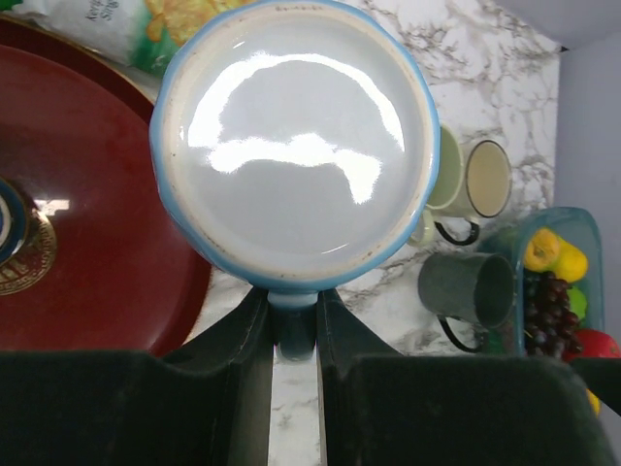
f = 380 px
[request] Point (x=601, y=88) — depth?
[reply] about 26.6 inches
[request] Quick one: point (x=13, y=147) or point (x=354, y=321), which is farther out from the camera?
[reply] point (x=13, y=147)
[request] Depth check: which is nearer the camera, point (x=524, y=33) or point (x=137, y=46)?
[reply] point (x=137, y=46)
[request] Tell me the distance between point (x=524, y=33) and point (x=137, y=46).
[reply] about 24.8 inches
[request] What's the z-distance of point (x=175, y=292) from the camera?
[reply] about 13.0 inches
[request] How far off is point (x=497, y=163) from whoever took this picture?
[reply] about 17.7 inches
